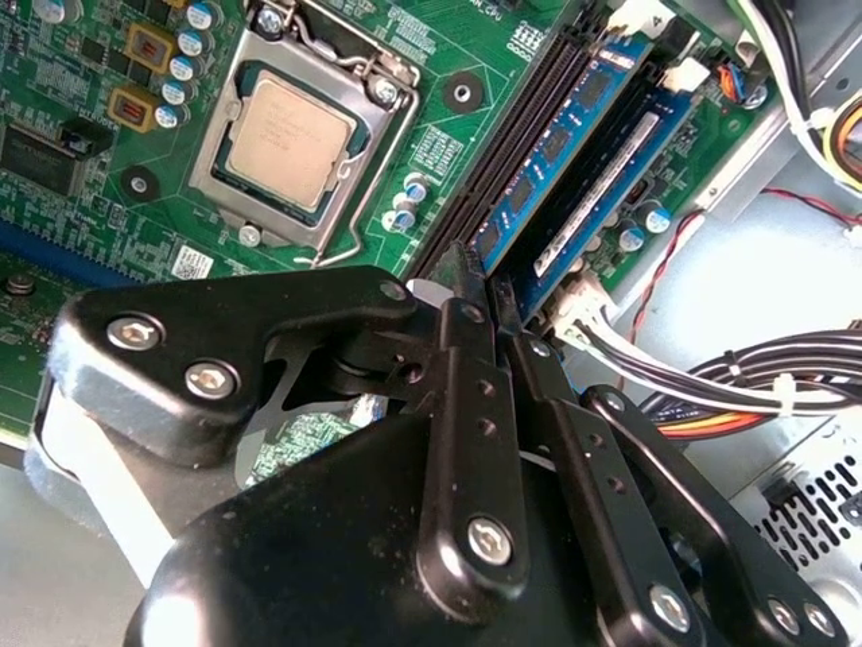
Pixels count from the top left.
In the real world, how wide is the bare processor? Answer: 1.2 inches
